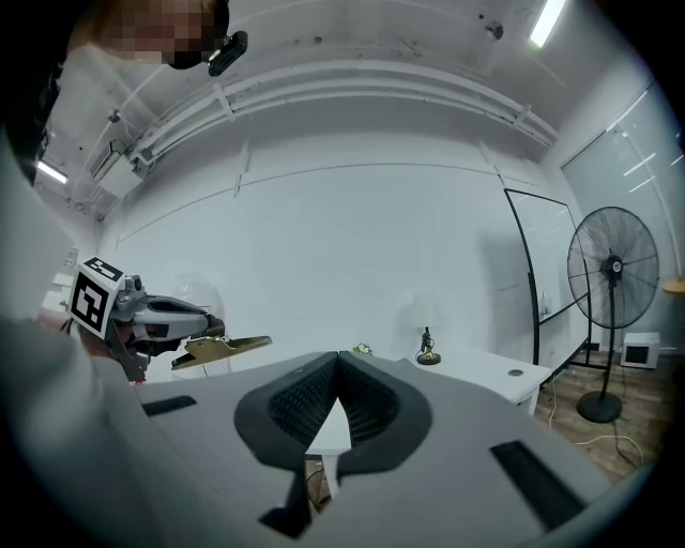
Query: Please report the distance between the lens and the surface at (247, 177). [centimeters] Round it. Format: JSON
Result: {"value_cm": 124}
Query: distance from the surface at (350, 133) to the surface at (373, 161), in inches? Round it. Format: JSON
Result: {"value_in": 18}
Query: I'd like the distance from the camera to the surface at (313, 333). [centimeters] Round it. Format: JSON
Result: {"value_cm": 96}
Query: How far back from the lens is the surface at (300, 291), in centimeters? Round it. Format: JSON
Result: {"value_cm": 101}
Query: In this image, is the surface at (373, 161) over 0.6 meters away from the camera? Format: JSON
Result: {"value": true}
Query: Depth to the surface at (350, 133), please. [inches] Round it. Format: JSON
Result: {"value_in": 51}
